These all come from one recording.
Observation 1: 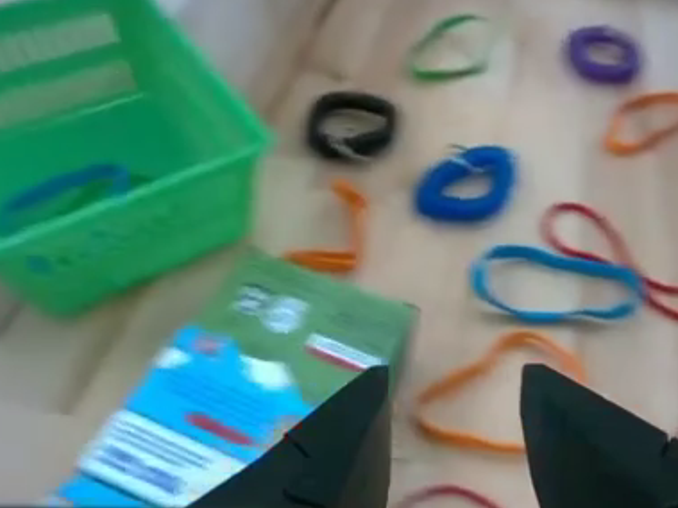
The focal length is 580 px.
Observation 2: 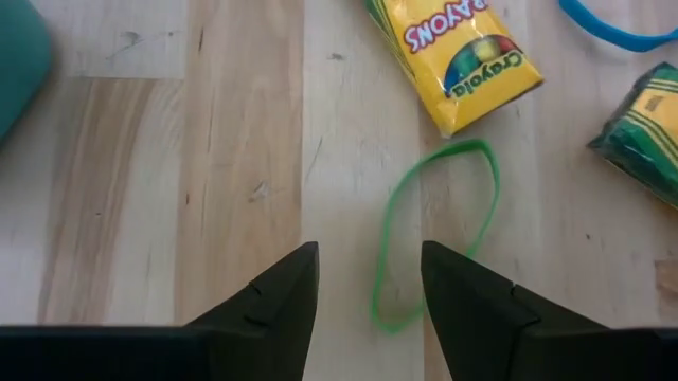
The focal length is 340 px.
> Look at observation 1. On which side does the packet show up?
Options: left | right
left
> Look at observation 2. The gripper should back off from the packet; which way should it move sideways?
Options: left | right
left
